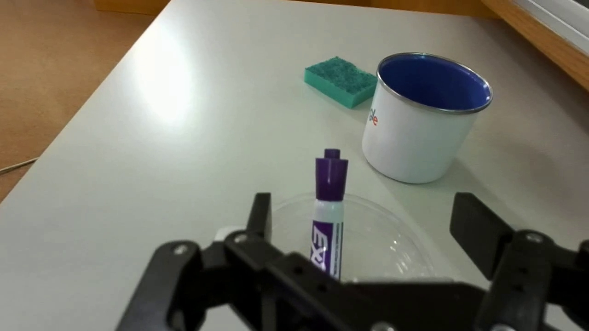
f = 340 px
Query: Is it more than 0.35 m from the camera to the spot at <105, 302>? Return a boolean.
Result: False
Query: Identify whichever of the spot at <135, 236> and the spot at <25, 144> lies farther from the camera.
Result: The spot at <25, 144>
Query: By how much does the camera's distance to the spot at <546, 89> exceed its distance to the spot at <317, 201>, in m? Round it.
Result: 0.33 m
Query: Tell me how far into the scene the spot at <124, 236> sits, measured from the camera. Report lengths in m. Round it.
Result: 0.26 m
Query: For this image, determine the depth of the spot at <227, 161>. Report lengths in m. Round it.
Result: 0.33 m
